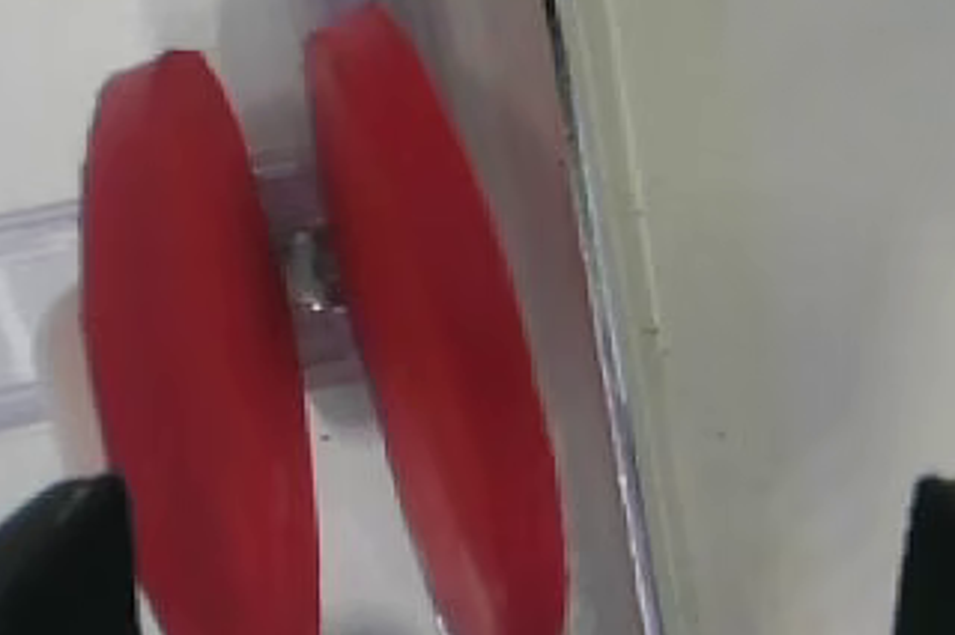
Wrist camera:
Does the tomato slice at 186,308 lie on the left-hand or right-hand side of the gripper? Left.
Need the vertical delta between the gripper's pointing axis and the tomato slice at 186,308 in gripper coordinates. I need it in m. 0.005 m up.
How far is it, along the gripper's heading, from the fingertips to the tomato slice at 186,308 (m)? Approx. 0.034 m.
